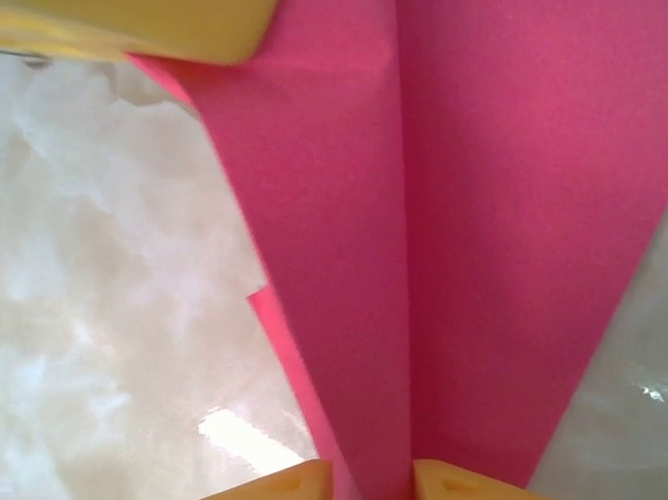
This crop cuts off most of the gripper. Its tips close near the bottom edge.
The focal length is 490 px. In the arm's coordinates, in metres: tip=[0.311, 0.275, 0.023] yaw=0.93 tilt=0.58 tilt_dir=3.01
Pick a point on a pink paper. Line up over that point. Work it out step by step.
Pink paper: pixel (549, 111)
Spot straight below the gripper: (374, 483)
Gap right in the image ≈ 0.034 m
Gap up in the image ≈ 0.070 m
Image right, in the arm's axes = (cos(yaw), sin(yaw)) = (cos(0.93), sin(0.93)) = (0.598, 0.802)
Image up, in the arm's axes = (-sin(yaw), cos(yaw)) = (-0.802, 0.598)
Move = gap right · image right + gap up · image up = 0.034 · (0.598, 0.802) + 0.070 · (-0.802, 0.598) = (-0.036, 0.069) m
New position = tip + move = (0.311, 0.275) + (-0.036, 0.069) = (0.275, 0.344) m
Distance to move = √((-0.036)² + 0.069²) = 0.078 m
Lined up before the move (within 0.02 m)? 0.078 ≥ 0.02, so no
